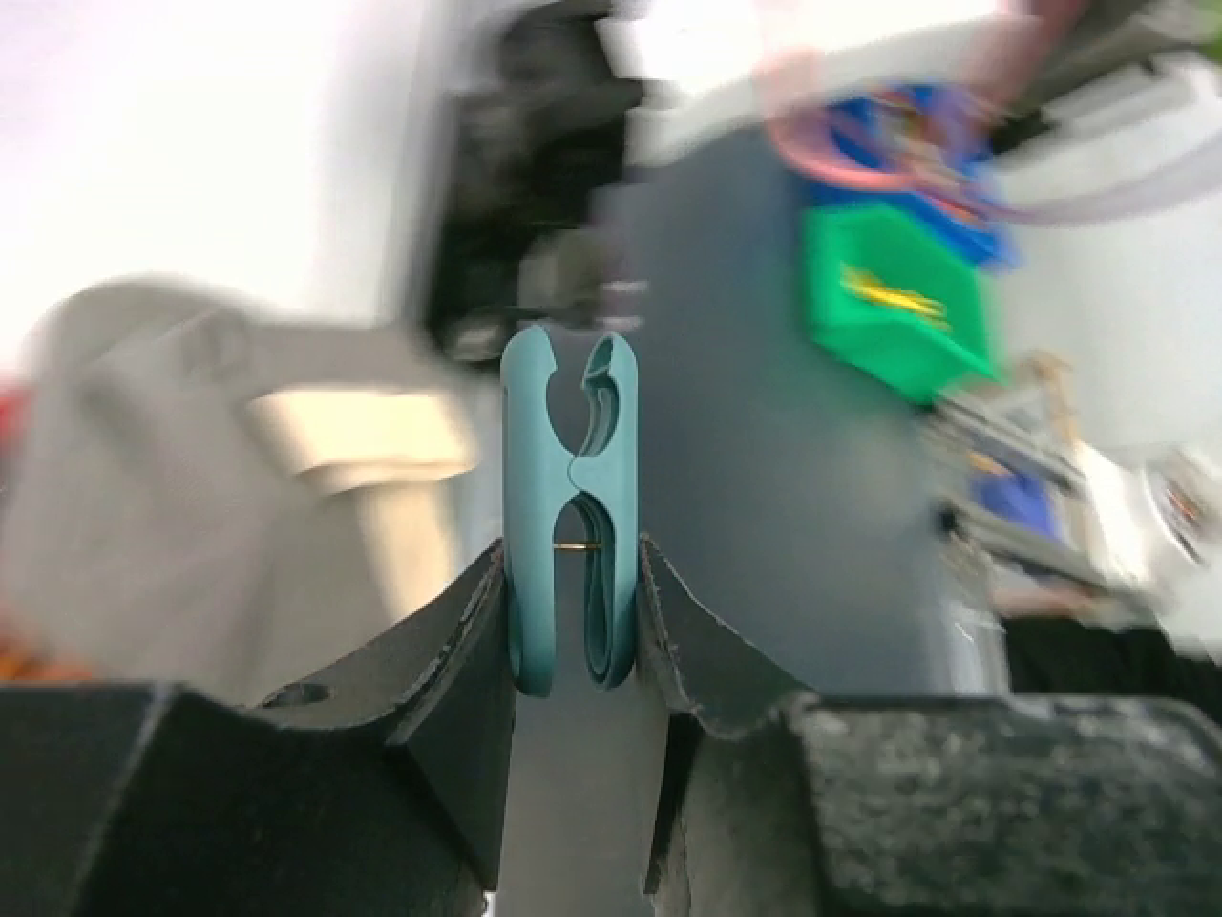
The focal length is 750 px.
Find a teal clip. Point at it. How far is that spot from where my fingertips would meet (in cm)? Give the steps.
Where the fingertips would meet: pixel (581, 553), depth ≈ 14.9 cm
Teal clip: pixel (548, 478), depth ≈ 12.3 cm
Ahead = object depth − fingertip depth = 12.3 − 14.9 = -2.6 cm
Right of the fingertips ≈ -0.4 cm
Down from the fingertips ≈ -1.5 cm
Total distance = √(ahead² + right² + down²) = √((-2.6)² + (-0.4)² + (-1.5)²) = 3.0 cm
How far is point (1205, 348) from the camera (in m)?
1.845
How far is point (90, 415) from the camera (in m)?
0.265
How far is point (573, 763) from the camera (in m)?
0.386
